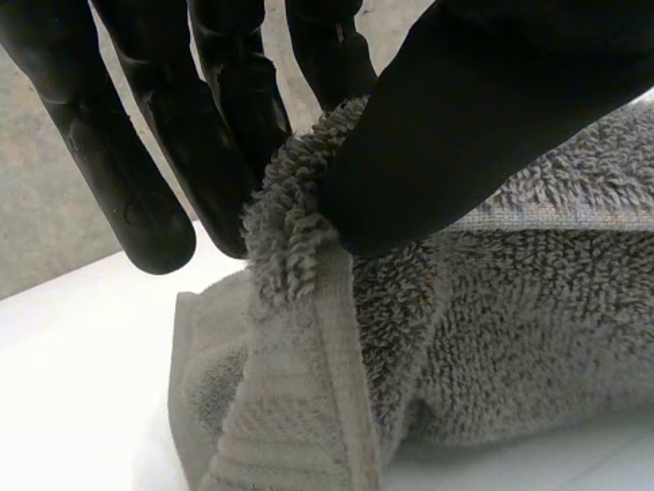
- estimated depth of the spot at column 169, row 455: 27.9cm
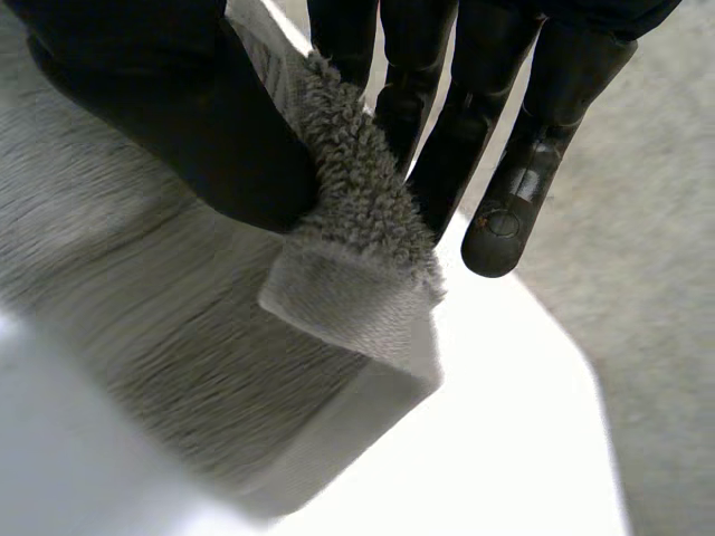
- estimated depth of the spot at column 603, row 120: 56.7cm
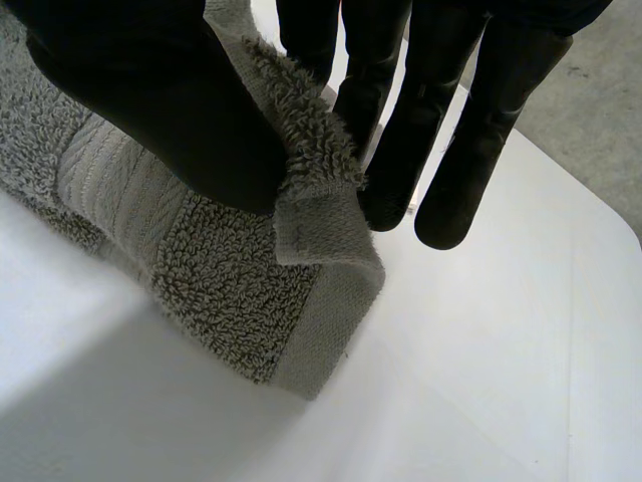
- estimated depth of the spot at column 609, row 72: 53.8cm
